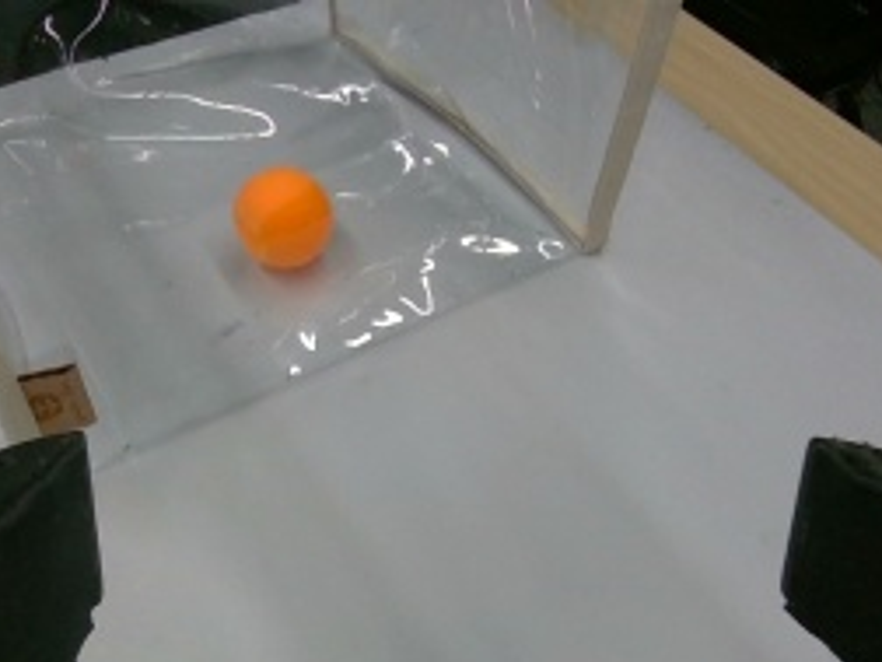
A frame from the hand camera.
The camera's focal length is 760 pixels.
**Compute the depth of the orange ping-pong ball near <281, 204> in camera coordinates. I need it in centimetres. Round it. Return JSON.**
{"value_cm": 30}

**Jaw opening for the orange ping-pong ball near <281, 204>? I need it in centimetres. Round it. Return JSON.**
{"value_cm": 4}

